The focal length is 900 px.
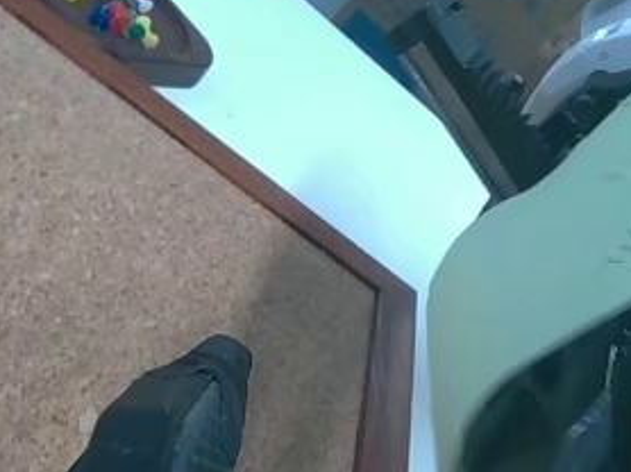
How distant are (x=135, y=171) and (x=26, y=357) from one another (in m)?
0.101

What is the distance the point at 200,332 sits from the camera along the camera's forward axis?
0.791ft

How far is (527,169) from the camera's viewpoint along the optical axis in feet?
0.558

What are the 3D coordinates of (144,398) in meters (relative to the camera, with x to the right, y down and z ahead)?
(-0.016, 0.016, 0.085)

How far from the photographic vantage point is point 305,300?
0.965 feet

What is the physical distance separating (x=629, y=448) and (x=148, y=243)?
7.29 inches

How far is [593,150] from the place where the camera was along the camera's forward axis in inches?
5.57

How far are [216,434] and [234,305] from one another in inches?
6.62

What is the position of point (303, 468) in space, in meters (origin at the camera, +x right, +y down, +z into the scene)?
(-0.003, 0.060, 0.227)

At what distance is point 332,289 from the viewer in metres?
0.314

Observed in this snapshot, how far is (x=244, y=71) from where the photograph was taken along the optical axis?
447 mm

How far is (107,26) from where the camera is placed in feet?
1.138

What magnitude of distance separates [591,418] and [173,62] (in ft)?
0.965

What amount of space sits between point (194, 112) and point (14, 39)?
93 mm

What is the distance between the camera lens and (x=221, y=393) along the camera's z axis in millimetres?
101

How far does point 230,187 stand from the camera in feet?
1.048

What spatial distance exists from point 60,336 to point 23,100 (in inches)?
3.72

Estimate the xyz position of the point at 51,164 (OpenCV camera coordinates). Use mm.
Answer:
(-73, -20, 254)
